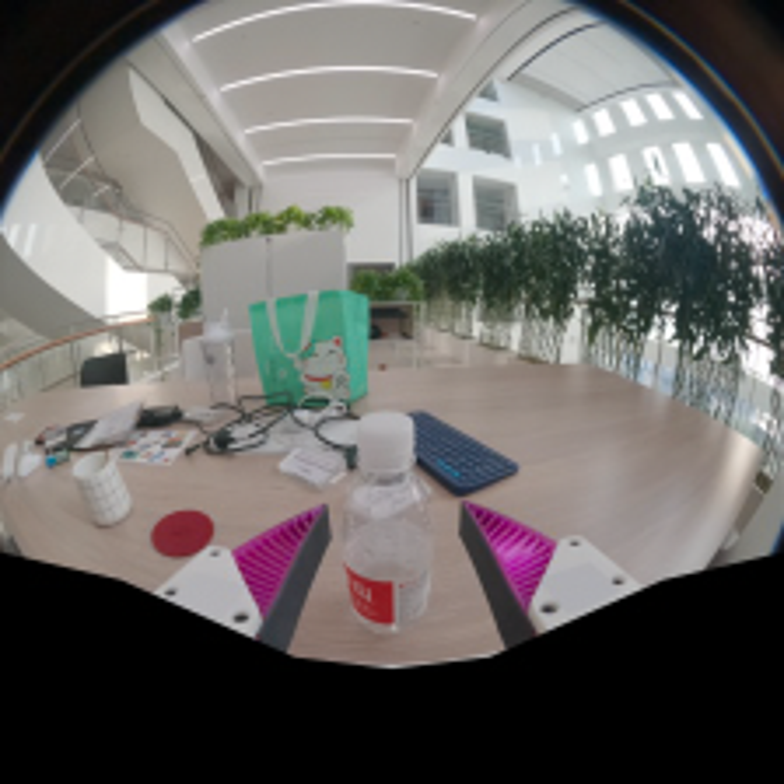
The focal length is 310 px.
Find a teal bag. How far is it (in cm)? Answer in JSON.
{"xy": [313, 341], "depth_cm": 62.6}
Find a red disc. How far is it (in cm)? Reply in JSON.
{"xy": [180, 533], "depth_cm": 25.9}
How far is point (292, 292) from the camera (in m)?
2.772
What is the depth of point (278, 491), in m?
0.371
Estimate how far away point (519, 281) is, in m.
2.924
